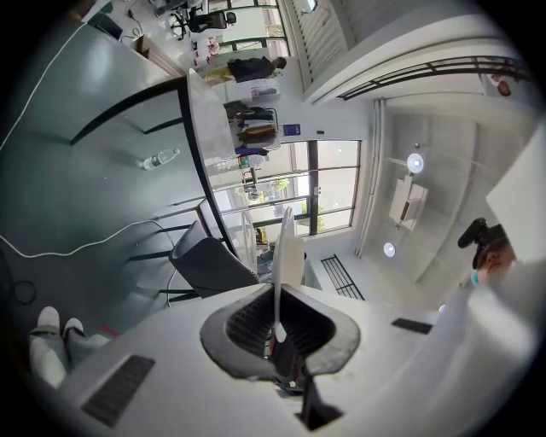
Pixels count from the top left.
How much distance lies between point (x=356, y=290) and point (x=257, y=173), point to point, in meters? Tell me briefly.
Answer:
Between point (x=356, y=290) and point (x=257, y=173), the distance is 5.283 meters.
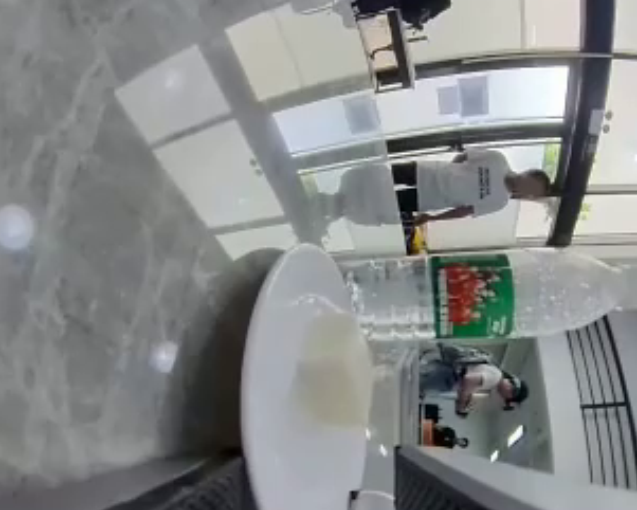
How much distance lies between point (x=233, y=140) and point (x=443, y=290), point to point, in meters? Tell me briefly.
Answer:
Between point (x=233, y=140) and point (x=443, y=290), the distance is 0.162 meters.
